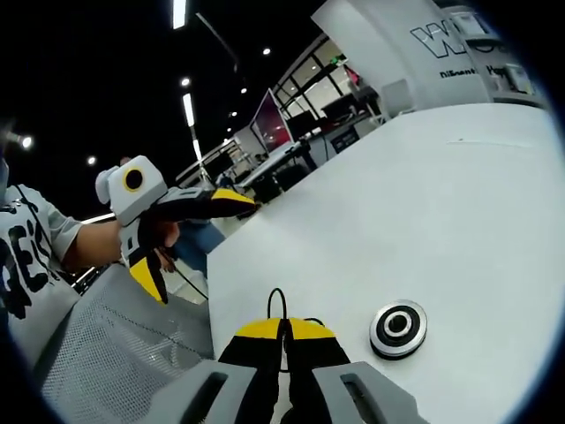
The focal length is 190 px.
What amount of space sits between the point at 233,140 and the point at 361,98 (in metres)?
3.442

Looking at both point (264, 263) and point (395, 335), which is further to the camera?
point (264, 263)

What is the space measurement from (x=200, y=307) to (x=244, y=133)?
4892 mm

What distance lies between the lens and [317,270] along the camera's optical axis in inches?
8.58

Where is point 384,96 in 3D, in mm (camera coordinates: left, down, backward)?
(-1069, -1369, -1431)

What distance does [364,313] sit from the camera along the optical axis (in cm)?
13.6

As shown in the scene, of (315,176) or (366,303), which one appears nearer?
(366,303)

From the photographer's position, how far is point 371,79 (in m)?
1.558

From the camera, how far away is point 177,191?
0.208 m

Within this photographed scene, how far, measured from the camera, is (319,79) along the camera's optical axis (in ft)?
8.663

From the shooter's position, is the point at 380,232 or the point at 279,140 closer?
the point at 380,232

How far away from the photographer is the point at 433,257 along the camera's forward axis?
131 mm

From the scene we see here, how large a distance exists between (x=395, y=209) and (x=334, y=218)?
104 mm

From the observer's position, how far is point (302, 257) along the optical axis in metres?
0.258

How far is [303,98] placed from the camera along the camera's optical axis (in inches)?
128.38

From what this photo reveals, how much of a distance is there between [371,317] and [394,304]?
0.029 meters

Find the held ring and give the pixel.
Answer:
(275,305)

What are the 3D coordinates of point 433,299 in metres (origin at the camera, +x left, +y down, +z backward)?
(-0.117, 0.058, -0.103)
